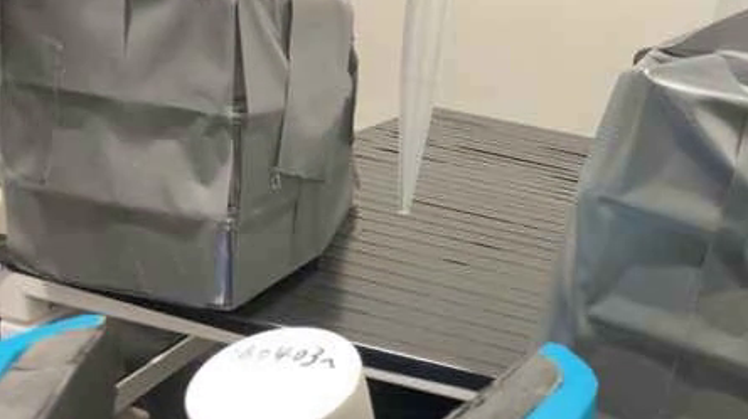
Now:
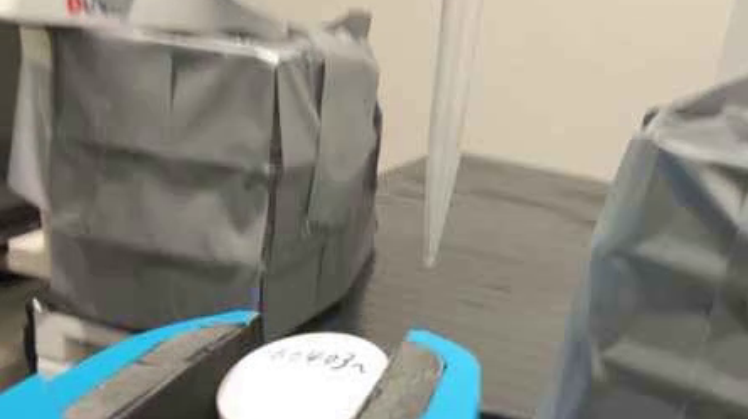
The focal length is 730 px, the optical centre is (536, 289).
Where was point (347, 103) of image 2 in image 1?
[319, 45]
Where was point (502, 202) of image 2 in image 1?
[489, 160]
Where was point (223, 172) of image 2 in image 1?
[183, 118]
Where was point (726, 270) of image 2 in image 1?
[721, 218]
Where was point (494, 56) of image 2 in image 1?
[481, 8]
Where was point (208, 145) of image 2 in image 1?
[166, 88]
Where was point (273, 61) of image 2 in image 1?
out of view
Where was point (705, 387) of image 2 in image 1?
[696, 344]
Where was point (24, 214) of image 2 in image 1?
out of view
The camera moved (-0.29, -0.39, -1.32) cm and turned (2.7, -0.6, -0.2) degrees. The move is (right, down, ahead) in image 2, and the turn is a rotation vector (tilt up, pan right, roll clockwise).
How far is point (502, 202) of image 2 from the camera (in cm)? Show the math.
Same point in image 1: (489, 160)
Lens distortion: small
With the camera's turn undone = (489, 160) rotated by (-2.7, 0.6, 0.2) degrees = (497, 195)
Parallax in y = 195 - 202 = -7 px, too small to triangulate
Estimated depth: about 58.2 cm
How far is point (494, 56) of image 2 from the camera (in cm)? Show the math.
Same point in image 1: (481, 8)
Lens distortion: small
With the camera's turn undone = (481, 8) rotated by (-2.7, 0.6, 0.2) degrees = (490, 47)
Parallax in y = 47 - 56 = -9 px, too small to triangulate
Estimated depth: about 73.5 cm
